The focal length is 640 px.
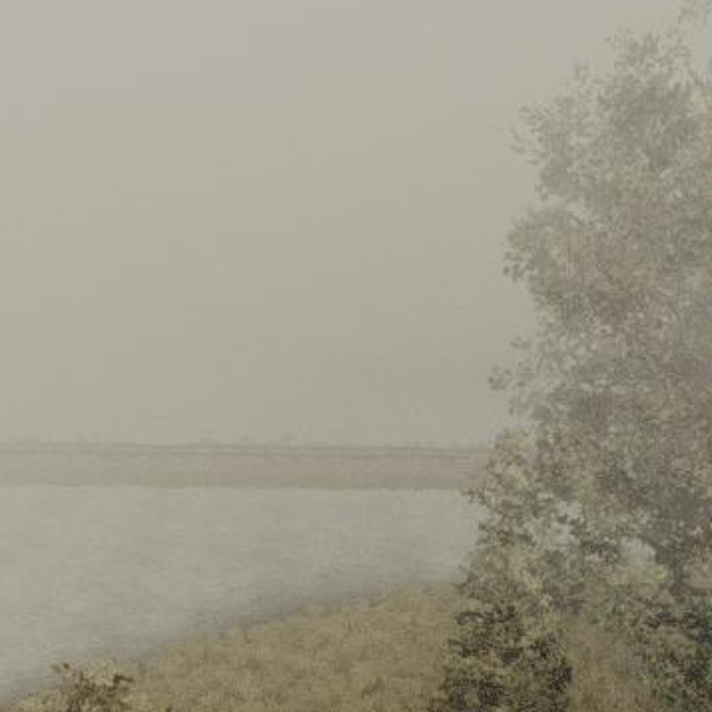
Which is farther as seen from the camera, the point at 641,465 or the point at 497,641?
the point at 641,465

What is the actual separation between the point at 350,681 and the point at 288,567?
7172 mm

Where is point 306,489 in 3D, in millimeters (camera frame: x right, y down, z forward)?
(-2537, 6923, 31340)

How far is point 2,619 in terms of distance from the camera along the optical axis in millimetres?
18124

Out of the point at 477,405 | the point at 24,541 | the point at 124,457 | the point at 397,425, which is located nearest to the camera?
the point at 24,541

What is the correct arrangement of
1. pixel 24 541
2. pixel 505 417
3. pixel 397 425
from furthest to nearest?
pixel 505 417, pixel 397 425, pixel 24 541

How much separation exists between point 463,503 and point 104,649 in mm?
18727

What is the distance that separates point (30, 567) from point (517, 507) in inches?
679

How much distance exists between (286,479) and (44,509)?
1133 cm

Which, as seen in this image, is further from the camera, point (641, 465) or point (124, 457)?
point (124, 457)

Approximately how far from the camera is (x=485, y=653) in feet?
44.9

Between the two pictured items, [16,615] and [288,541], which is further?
[288,541]

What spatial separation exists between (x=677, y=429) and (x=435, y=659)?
865 cm

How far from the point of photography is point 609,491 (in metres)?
14.6

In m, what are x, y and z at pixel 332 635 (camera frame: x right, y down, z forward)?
(-0.69, 8.16, 17.41)

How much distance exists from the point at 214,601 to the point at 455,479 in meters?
16.6

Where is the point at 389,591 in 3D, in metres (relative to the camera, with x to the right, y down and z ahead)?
(1.12, 7.93, 20.31)

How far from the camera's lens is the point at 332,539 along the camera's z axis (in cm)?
2535

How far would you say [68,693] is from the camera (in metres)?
11.3

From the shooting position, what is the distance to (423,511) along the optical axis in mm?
29269
